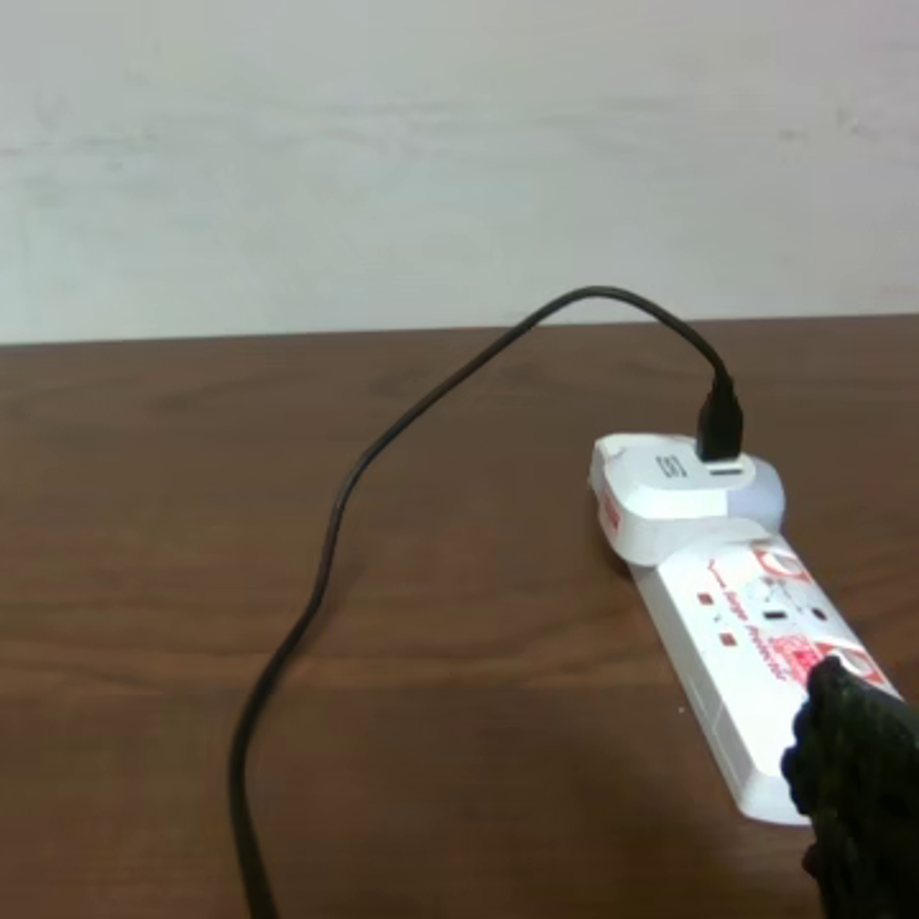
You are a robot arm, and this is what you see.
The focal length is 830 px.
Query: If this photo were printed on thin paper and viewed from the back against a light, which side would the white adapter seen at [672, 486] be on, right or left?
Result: Left.
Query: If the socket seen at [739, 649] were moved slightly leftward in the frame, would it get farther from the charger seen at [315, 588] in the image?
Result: No.
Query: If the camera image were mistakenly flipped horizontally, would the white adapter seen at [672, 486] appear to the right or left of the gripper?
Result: Left.
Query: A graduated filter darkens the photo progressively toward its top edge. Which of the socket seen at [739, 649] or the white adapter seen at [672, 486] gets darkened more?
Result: The white adapter.
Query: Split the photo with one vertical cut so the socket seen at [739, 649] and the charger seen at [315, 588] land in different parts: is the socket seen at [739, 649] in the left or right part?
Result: Right.
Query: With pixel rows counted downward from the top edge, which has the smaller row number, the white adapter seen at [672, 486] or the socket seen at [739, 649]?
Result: The white adapter.
